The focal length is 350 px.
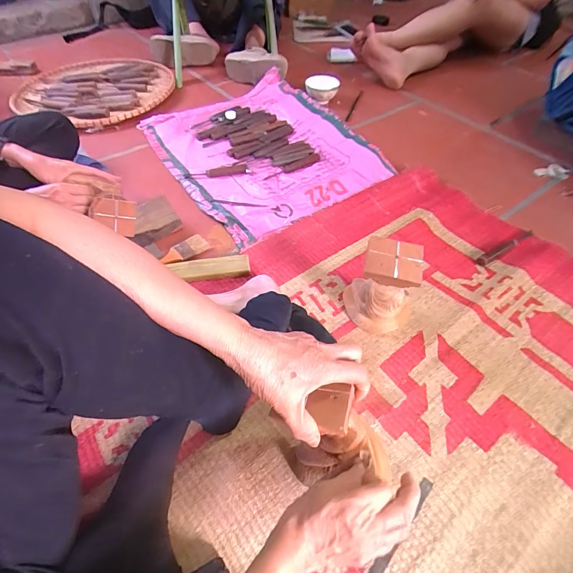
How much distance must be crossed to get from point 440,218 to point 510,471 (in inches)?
19.80

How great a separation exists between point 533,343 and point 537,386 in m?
0.081

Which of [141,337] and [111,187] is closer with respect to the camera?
[141,337]

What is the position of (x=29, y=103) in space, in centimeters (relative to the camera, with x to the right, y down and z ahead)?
(-77.2, -55.1, 104.6)

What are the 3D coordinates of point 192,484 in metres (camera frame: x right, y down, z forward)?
(-0.126, 0.264, 0.464)

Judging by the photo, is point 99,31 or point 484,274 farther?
point 99,31

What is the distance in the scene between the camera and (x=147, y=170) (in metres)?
0.881

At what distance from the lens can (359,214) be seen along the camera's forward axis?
30.30 inches

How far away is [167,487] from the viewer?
1.369 ft

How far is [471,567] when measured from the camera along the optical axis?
40.9cm

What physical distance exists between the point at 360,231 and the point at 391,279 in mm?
287

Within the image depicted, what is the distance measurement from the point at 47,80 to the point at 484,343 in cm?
144.6

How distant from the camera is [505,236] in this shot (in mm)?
747

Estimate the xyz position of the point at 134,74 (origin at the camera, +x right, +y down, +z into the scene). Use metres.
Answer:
(-0.504, -0.702, 1.150)

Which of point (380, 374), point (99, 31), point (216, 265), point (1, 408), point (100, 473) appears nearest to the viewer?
point (1, 408)

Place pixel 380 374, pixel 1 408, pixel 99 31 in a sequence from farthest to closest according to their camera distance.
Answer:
pixel 99 31 → pixel 380 374 → pixel 1 408

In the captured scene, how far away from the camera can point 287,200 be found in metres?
0.806

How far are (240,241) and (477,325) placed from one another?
47.8cm

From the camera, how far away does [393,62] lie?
110.6cm

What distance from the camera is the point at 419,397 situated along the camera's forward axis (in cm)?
53.6

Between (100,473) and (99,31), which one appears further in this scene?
(99,31)

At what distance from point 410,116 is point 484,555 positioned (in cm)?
103.4

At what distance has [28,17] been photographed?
119.8cm
